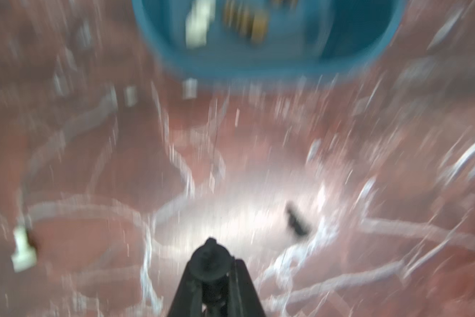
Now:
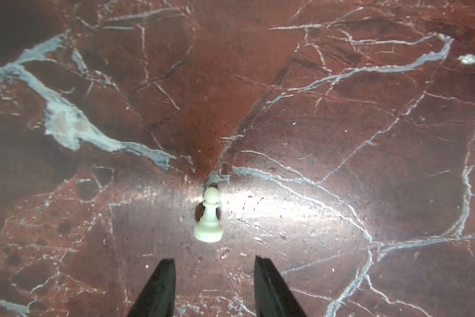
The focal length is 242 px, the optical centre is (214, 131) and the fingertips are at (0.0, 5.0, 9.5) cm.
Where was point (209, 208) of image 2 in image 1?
[19, 241]
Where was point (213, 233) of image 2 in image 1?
[29, 257]
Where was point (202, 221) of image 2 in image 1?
[16, 251]
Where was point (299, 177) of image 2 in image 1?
[71, 195]
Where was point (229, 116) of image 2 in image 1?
[12, 180]
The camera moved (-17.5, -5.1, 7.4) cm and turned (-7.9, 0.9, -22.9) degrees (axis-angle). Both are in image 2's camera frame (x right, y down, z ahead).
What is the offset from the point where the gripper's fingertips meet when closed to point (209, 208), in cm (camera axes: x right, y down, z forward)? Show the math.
In image 1: (19, 241)
Lens distortion: small
With the camera's turn undone = (19, 241) rotated by (7.9, -0.9, 22.9) degrees = (-2, 123)
Shift in x = -2 − 209 = -211 px
Pixels from centre = -2 − 214 = -216 px
Depth = (focal length × move right − pixels from centre × move ahead) / shift = (242 × (-17.5) − (-216) × 7.4) / (-211) = (-4235 − (-1598.4)) / (-211) = -2636.6 / (-211) = 12.5 cm
Right of the camera ≈ -0.2 cm
Down from the camera ≈ 3.7 cm
Offset = (right, down, depth) − fingertips = (-0.2, 3.7, 12.5) − (0.0, 5.0, 9.5) = (-0.2, -1.3, 3.0) cm
Between the fingers? no
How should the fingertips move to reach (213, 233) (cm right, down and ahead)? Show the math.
In image 1: (29, 257)
Lens distortion: small
With the camera's turn undone = (29, 257) rotated by (7.9, -0.9, 22.9) degrees = (3, 141)
Shift in x = 3 − 213 = -210 px
Pixels from centre = 3 − 214 = -211 px
Depth = (focal length × move right − pixels from centre × move ahead) / shift = (242 × (-17.5) − (-211) × 7.4) / (-210) = (-4235 − (-1561.4)) / (-210) = -2673.6 / (-210) = 12.7 cm
Right of the camera ≈ 0.0 cm
Down from the camera ≈ 5.0 cm
Offset = (right, down, depth) − fingertips = (0.0, 5.0, 12.7) − (0.0, 5.0, 9.5) = (0.0, 0.0, 3.2) cm
Between the fingers? no
